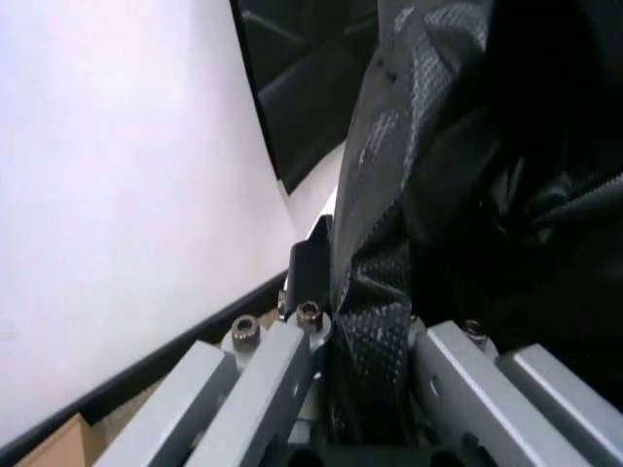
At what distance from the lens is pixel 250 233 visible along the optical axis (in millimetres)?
521

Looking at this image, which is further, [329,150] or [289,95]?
[329,150]

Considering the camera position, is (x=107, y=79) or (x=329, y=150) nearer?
(x=107, y=79)

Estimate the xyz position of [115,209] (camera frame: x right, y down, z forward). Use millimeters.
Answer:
(-253, -25, 411)

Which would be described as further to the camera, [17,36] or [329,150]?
[329,150]

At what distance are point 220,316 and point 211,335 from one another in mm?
30

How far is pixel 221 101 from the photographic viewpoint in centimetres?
40.8

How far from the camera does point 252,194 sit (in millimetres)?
490

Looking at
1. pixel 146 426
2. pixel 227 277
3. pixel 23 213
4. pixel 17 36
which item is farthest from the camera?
pixel 227 277

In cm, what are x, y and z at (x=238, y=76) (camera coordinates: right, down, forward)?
(-9.0, -15.2, 40.2)

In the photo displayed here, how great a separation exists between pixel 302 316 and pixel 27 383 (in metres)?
0.58

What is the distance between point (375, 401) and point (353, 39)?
1.300 feet

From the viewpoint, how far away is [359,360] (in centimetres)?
8.9

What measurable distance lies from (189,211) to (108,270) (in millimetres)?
128

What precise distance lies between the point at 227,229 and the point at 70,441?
327 mm

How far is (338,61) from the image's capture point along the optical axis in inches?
16.31

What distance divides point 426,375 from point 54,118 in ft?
1.37

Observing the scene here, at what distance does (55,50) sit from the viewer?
0.32m

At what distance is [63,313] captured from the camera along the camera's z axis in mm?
444

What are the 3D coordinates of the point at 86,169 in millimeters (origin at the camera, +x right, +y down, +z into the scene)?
(-267, -58, 376)

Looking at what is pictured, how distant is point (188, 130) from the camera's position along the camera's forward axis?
1.335 ft

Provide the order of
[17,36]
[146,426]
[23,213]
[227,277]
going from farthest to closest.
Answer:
[227,277], [23,213], [17,36], [146,426]

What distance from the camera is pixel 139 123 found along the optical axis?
378mm
